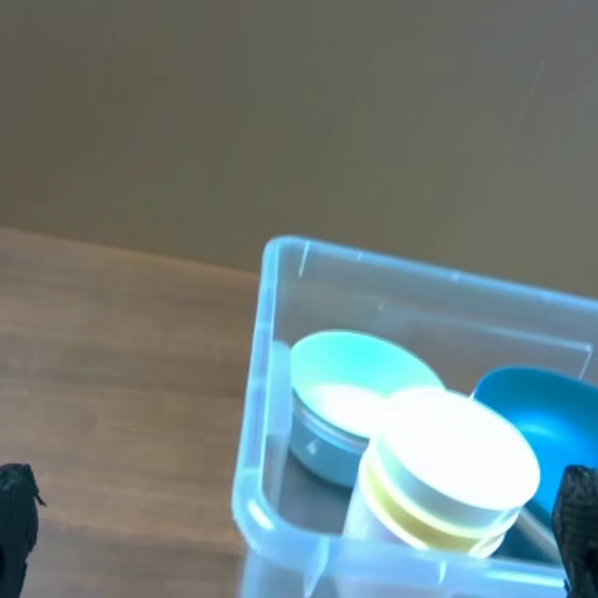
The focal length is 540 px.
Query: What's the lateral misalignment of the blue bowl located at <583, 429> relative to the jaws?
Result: Right by 9.1 inches.
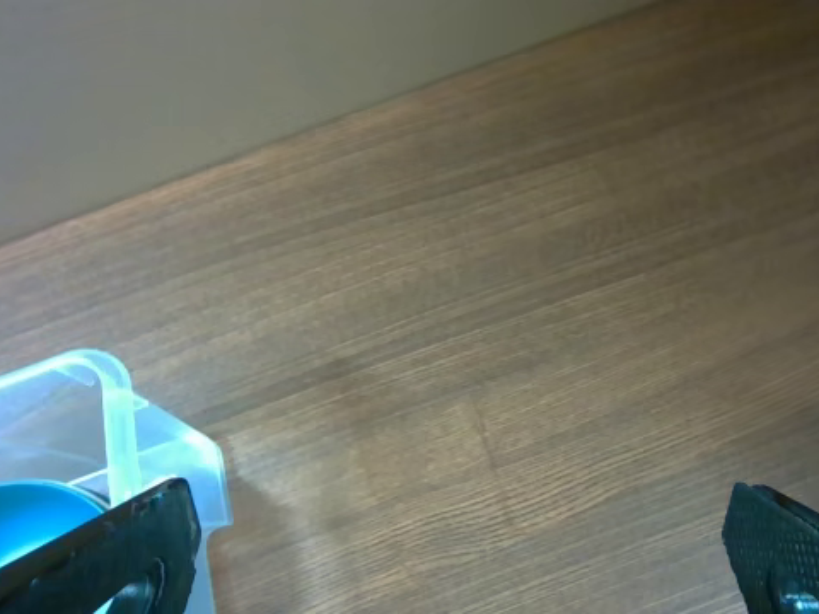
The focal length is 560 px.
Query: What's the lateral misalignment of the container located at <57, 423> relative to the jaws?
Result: Left by 9.6 inches.
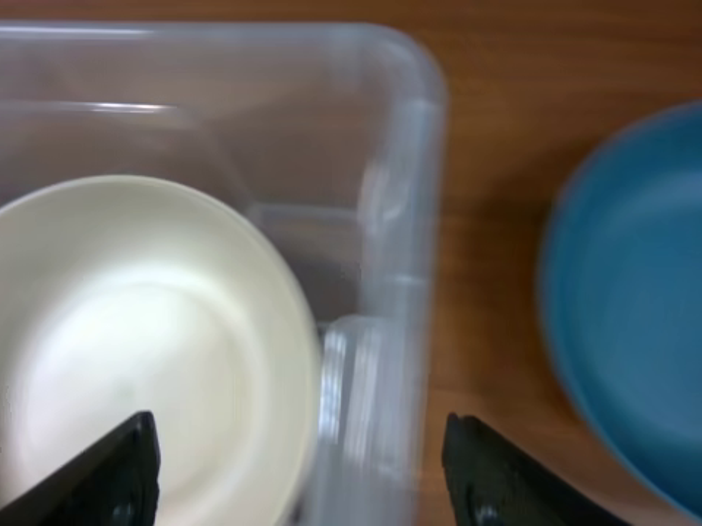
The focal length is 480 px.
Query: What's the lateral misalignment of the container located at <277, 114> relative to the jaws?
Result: Left by 0.6 inches.
